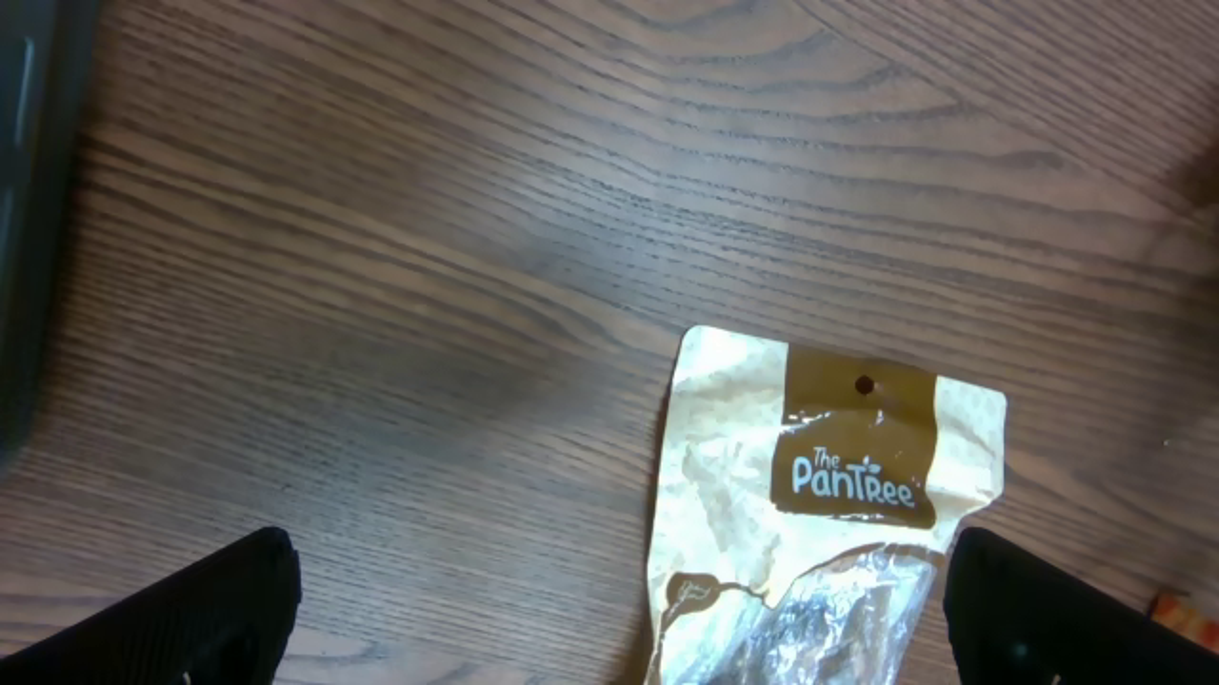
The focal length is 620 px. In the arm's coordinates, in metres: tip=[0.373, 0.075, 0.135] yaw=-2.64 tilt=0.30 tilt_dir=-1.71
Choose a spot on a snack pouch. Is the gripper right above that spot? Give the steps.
Snack pouch: at (831, 453)
Spot straight below the gripper: (538, 353)
Offset right in the picture ≈ 0.120 m
Offset up in the picture ≈ -0.045 m
Picture right, in the arm's axes = (cos(yaw), sin(yaw)) = (cos(-2.64), sin(-2.64)) = (-0.877, -0.481)
Picture up, in the arm's axes = (-sin(yaw), cos(yaw)) = (0.481, -0.877)
Move = offset right × picture right + offset up × picture up = 0.120 × (-0.877, -0.481) + (-0.045) × (0.481, -0.877) = (-0.127, -0.018) m
New position = tip + move = (0.373, 0.075) + (-0.127, -0.018) = (0.246, 0.057) m
Distance to move = √((-0.127)² + (-0.018)²) = 0.128 m
Lined up (within 0.02 m)? 0.128 ≥ 0.02, so no
